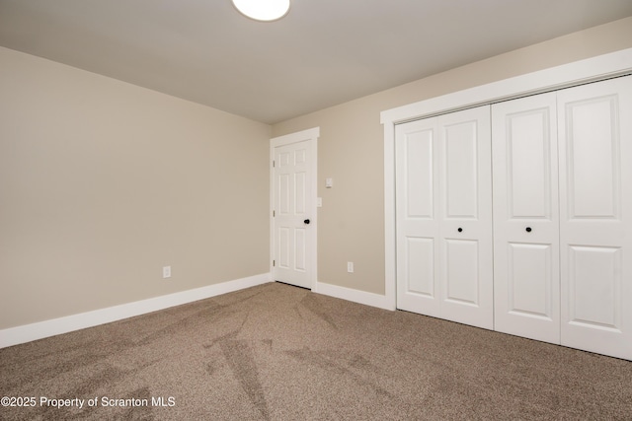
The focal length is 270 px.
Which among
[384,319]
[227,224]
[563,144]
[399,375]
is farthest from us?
[227,224]

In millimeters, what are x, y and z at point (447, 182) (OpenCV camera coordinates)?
(1320, -277, 2709)

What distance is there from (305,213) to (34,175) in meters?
2.75

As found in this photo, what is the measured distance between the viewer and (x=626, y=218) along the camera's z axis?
6.40 feet

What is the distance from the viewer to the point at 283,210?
4121mm

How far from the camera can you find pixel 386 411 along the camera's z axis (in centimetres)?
143

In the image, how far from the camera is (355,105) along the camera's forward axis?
10.9 ft

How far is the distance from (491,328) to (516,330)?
0.19 metres

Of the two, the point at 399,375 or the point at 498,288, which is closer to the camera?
the point at 399,375

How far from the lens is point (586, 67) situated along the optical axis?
2035 mm

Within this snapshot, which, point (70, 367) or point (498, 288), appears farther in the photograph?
point (498, 288)

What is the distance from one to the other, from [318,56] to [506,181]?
6.56 ft

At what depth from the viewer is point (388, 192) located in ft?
9.94

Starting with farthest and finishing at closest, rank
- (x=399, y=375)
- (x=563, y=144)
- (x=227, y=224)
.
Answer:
(x=227, y=224), (x=563, y=144), (x=399, y=375)

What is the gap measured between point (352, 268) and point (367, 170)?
1216 mm

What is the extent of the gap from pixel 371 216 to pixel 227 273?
208 centimetres

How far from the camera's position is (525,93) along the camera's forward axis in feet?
7.52

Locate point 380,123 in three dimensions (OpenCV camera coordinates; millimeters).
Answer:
(741, -995, 3100)

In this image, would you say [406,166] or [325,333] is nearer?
[325,333]

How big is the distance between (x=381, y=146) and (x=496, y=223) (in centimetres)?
139

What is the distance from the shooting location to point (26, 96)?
2.29 meters

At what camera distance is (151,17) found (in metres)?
1.88

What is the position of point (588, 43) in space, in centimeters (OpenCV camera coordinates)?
(205, -126, 204)
